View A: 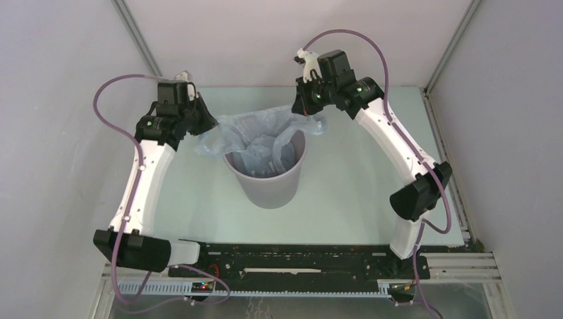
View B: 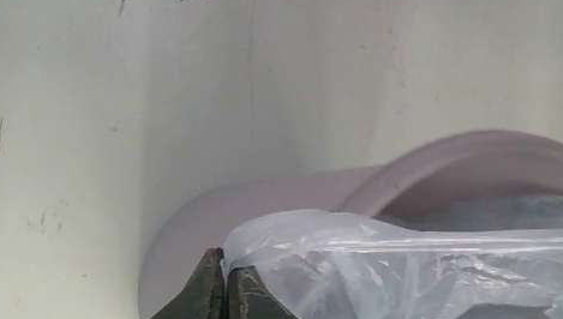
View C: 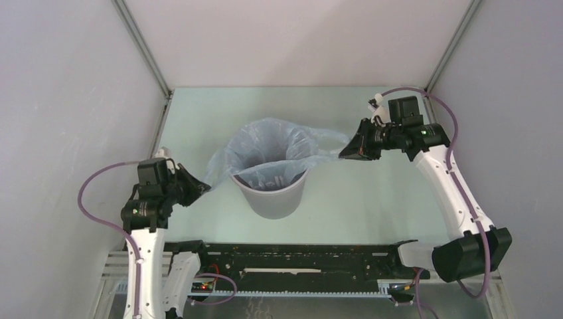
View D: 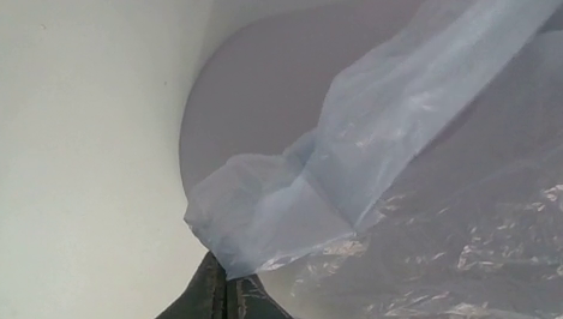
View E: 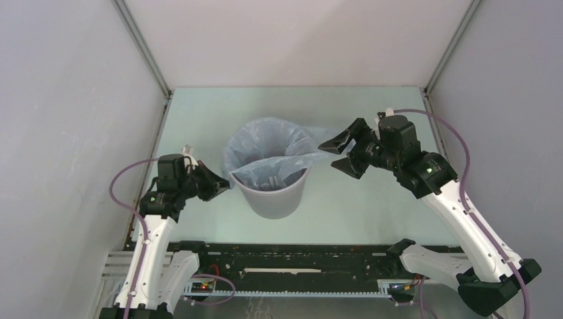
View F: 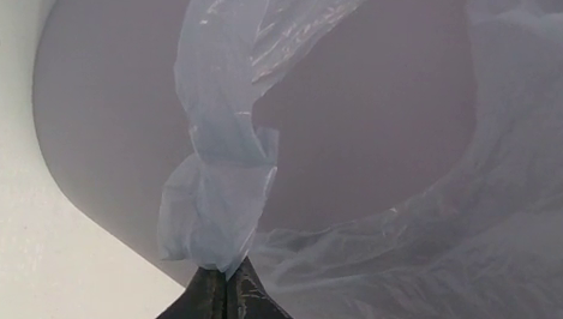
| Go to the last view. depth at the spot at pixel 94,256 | 31.6 centimetres. |
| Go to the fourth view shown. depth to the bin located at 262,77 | 38.1 centimetres. |
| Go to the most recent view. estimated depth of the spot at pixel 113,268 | 33.1 centimetres. |
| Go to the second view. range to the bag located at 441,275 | 17.7 centimetres. |
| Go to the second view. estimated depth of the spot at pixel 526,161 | 23.4 centimetres. |
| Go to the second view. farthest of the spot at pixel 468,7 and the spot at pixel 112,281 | The spot at pixel 468,7. |
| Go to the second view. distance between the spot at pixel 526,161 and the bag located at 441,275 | 8.6 centimetres. |
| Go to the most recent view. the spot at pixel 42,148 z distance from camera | 27.3 centimetres. |
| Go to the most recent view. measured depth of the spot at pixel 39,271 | 28.7 centimetres. |
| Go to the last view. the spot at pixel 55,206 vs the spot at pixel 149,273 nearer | The spot at pixel 55,206. |
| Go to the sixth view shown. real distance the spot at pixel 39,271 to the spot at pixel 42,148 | 7.4 centimetres. |
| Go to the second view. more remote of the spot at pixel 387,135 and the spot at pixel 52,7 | The spot at pixel 387,135. |
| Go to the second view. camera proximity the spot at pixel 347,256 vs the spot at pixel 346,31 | The spot at pixel 347,256. |
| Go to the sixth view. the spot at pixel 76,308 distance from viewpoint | 31.4 centimetres. |
